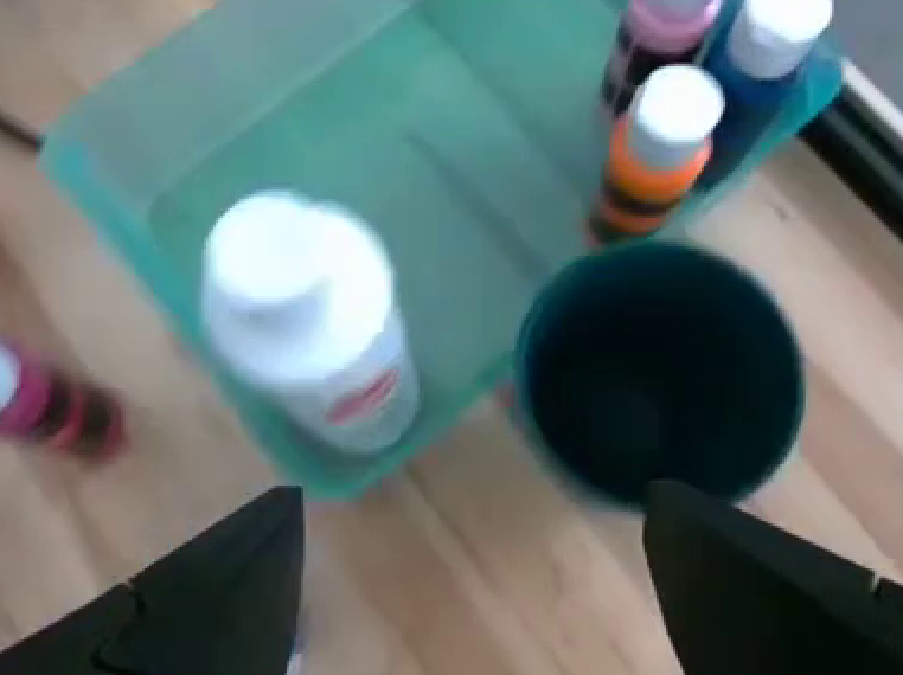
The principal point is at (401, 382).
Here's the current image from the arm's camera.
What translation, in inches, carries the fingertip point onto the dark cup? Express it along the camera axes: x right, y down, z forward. (3.5, -0.5, 7.7)
